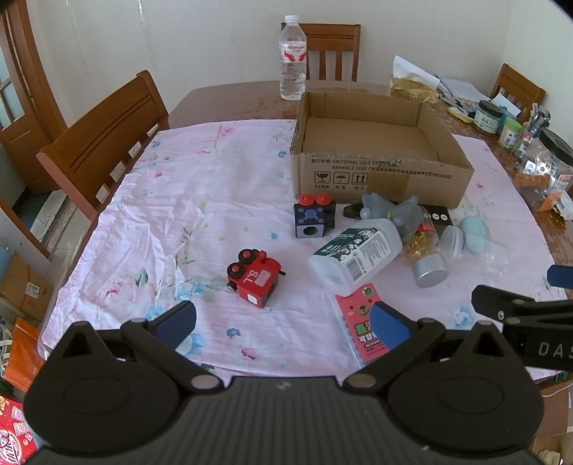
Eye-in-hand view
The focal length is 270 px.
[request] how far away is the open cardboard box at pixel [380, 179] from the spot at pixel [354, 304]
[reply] 16.1 cm.
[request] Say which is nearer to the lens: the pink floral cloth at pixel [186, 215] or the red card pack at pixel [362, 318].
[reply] The red card pack.
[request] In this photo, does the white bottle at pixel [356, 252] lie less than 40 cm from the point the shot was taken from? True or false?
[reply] True.
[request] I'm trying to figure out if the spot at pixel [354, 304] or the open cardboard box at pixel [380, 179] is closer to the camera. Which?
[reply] The spot at pixel [354, 304].
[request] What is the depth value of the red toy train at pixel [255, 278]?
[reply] 25.8 cm.
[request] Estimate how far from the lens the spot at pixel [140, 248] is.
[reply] 31.9 cm.
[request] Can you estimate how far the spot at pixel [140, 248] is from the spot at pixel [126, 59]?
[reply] 146.9 cm.
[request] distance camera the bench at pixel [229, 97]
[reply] 62.4 cm.
